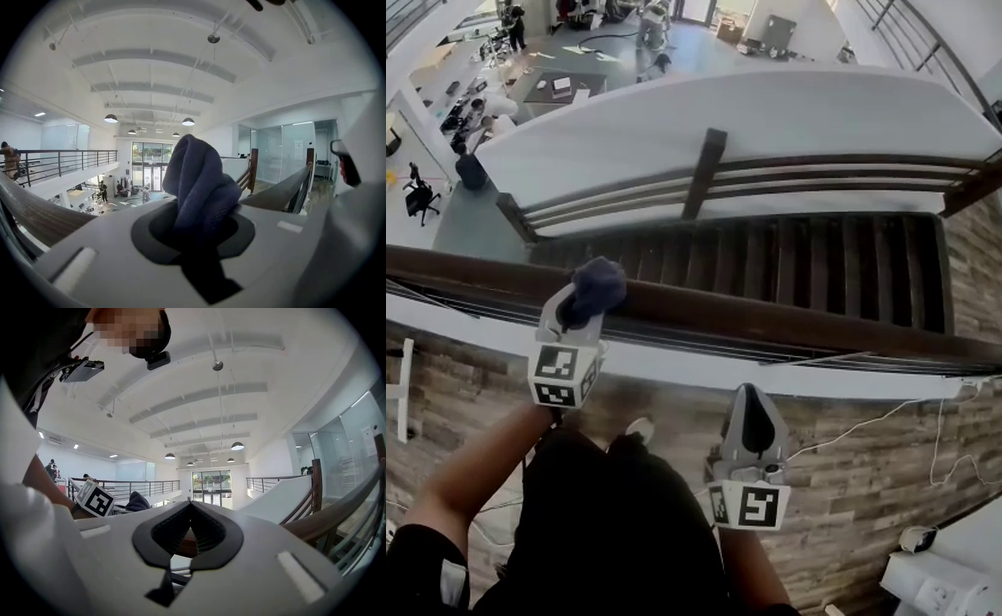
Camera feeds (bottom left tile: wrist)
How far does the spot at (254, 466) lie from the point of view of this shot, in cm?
458
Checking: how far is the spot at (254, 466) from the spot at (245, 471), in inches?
60
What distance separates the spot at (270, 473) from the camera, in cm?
273
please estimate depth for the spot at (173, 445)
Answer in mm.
5278
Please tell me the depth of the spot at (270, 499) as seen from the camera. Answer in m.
1.10
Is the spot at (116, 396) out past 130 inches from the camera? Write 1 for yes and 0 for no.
0
